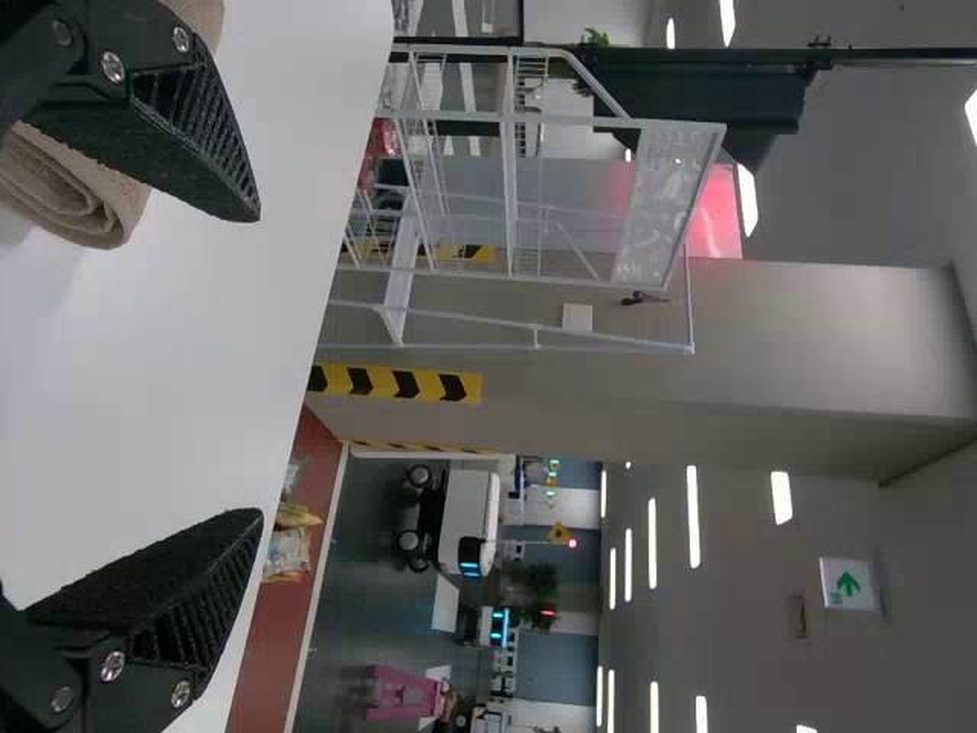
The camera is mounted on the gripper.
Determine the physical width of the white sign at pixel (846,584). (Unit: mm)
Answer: Approximately 233 mm.
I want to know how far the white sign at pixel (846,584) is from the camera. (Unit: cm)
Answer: Approximately 283.0 cm.
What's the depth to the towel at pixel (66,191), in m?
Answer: Approximately 0.289 m.
